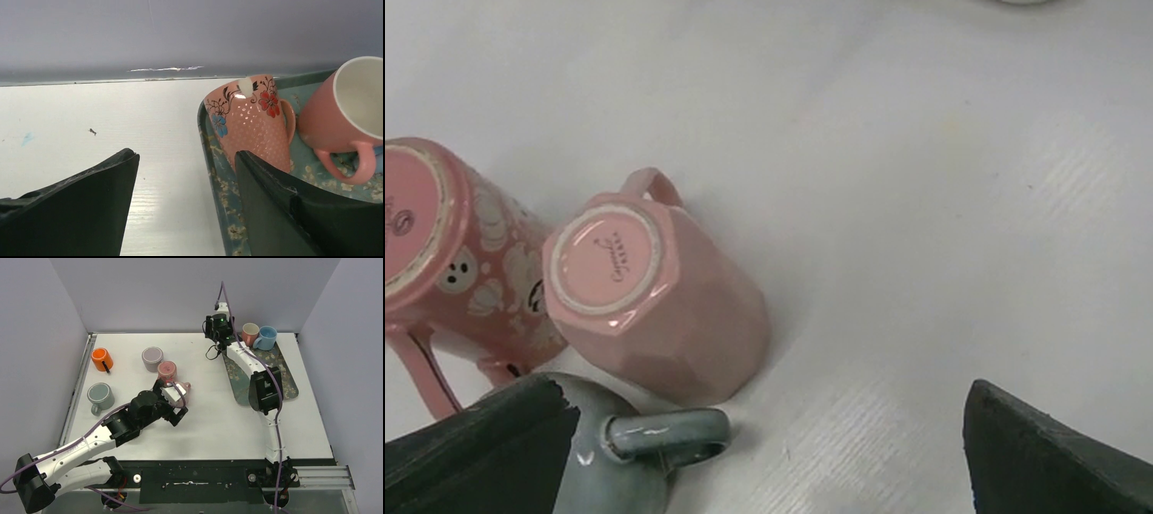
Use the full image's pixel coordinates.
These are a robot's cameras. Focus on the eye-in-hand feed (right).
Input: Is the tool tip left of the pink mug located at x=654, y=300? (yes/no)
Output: No.
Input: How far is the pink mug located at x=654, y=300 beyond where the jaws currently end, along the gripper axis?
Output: Roughly 8.3 centimetres.
